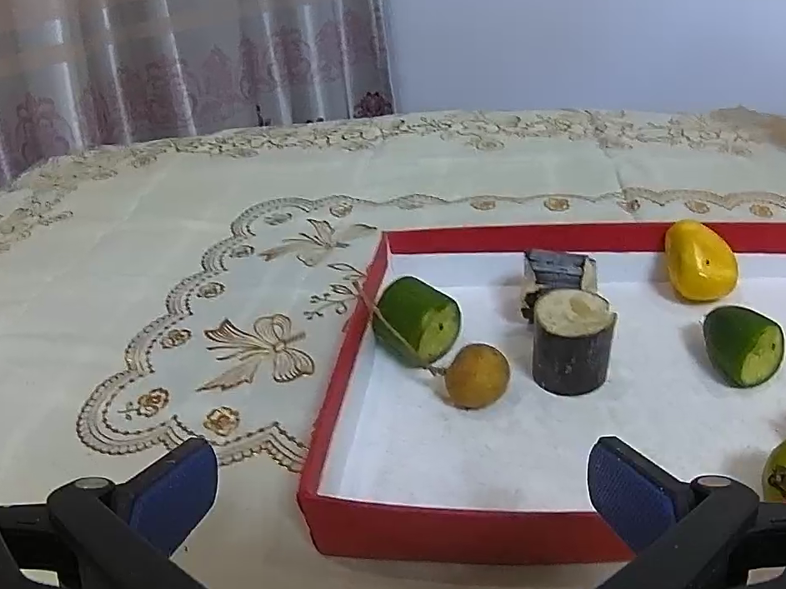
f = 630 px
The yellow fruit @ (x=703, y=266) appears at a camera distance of 295 mm.
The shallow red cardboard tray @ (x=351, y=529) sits 191 mm from the camera.
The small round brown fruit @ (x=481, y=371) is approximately 27 mm in width.
